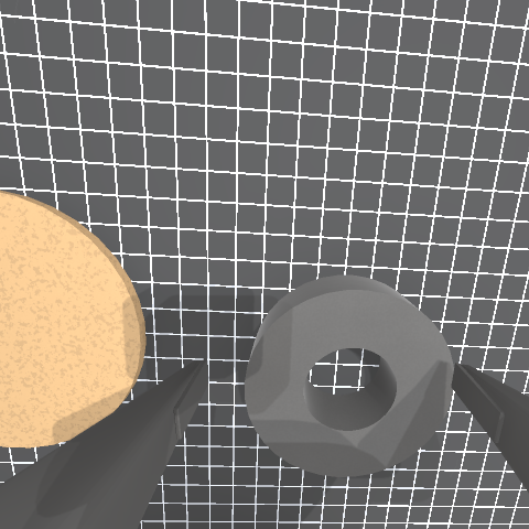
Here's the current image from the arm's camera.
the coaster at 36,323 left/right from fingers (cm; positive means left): 10.6
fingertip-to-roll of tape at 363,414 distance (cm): 3.1
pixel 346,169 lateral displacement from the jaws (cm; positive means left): -0.7
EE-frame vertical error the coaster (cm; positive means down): -0.9
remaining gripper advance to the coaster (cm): 1.7
